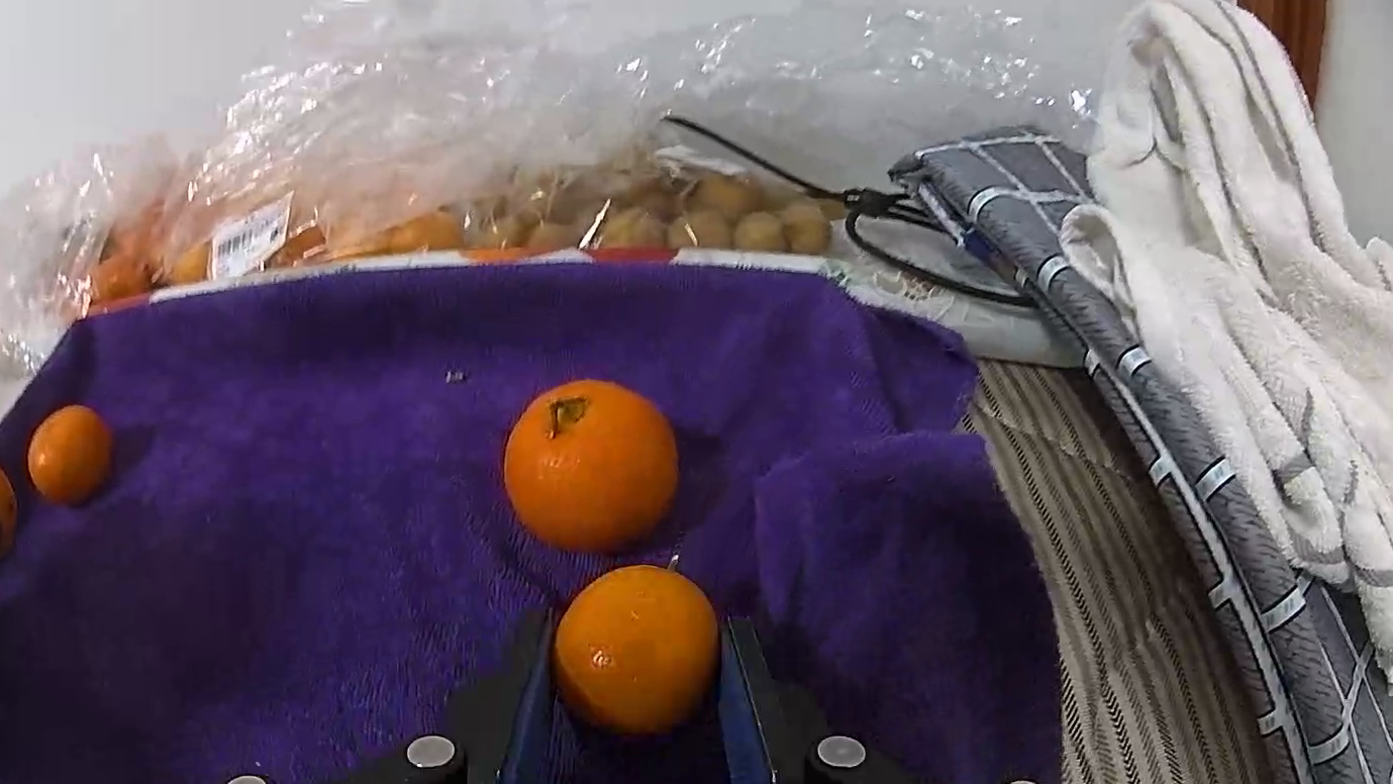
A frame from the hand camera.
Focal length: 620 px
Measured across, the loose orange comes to 4.1 cm.
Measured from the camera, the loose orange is 13.4 cm away.
